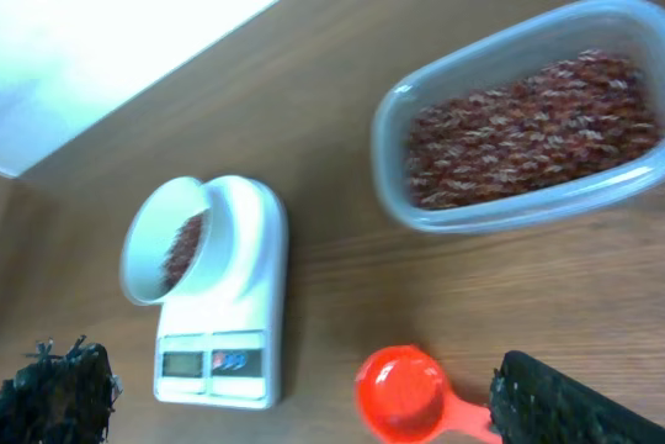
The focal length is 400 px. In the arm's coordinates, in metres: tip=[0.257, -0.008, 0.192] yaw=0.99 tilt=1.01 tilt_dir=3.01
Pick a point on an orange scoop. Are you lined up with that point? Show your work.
Orange scoop: pixel (411, 407)
Going straight down, the gripper lands at: (495, 395)
Offset right in the image ≈ -0.050 m
Offset up in the image ≈ -0.008 m
Image right, in the arm's axes = (cos(yaw), sin(yaw)) = (cos(0.99), sin(0.99)) = (0.549, 0.836)
Image up, in the arm's axes = (-sin(yaw), cos(yaw)) = (-0.836, 0.549)
Move = offset right · image right + offset up · image up = -0.050 · (0.549, 0.836) + (-0.008) · (-0.836, 0.549) = (-0.021, -0.046) m
Target = tip + move = (0.257, -0.008) + (-0.021, -0.046) = (0.236, -0.054) m
Distance to move = √((-0.021)² + (-0.046)²) = 0.051 m
Lined up (within 0.02 m)? 0.051 ≥ 0.02, so no
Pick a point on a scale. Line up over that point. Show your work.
Scale: pixel (219, 322)
Going straight down, the gripper lands at: (495, 395)
Offset right in the image ≈ -0.226 m
Offset up in the image ≈ 0.063 m
Image right, in the arm's axes = (cos(yaw), sin(yaw)) = (cos(0.99), sin(0.99)) = (0.549, 0.836)
Image up, in the arm's axes = (-sin(yaw), cos(yaw)) = (-0.836, 0.549)
Move = offset right · image right + offset up · image up = -0.226 · (0.549, 0.836) + 0.063 · (-0.836, 0.549) = (-0.177, -0.154) m
Target = tip + move = (0.257, -0.008) + (-0.177, -0.154) = (0.080, -0.162) m
Distance to move = √((-0.177)² + (-0.154)²) = 0.235 m
Already lined up (within 0.02 m)? 0.235 ≥ 0.02, so no
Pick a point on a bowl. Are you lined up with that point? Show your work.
Bowl: pixel (622, 26)
Going straight down, the gripper lands at: (495, 395)
Offset right in the image ≈ 0.110 m
Offset up in the image ≈ 0.176 m
Image right, in the arm's axes = (cos(yaw), sin(yaw)) = (cos(0.99), sin(0.99)) = (0.549, 0.836)
Image up, in the arm's axes = (-sin(yaw), cos(yaw)) = (-0.836, 0.549)
Move = offset right · image right + offset up · image up = 0.110 · (0.549, 0.836) + 0.176 · (-0.836, 0.549) = (-0.087, 0.189) m
Target = tip + move = (0.257, -0.008) + (-0.087, 0.189) = (0.170, 0.181) m
Distance to move = √((-0.087)² + 0.189²) = 0.208 m
Lined up (within 0.02 m)? 0.208 ≥ 0.02, so no
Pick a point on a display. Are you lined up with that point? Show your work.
Display: pixel (181, 361)
Going straight down, the gripper lands at: (495, 395)
Offset right in the image ≈ -0.281 m
Offset up in the image ≈ 0.032 m
Image right, in the arm's axes = (cos(yaw), sin(yaw)) = (cos(0.99), sin(0.99)) = (0.549, 0.836)
Image up, in the arm's axes = (-sin(yaw), cos(yaw)) = (-0.836, 0.549)
Move = offset right · image right + offset up · image up = -0.281 · (0.549, 0.836) + 0.032 · (-0.836, 0.549) = (-0.181, -0.217) m
Target = tip + move = (0.257, -0.008) + (-0.181, -0.217) = (0.076, -0.225) m
Distance to move = √((-0.181)² + (-0.217)²) = 0.283 m
Lined up (within 0.02 m)? 0.283 ≥ 0.02, so no
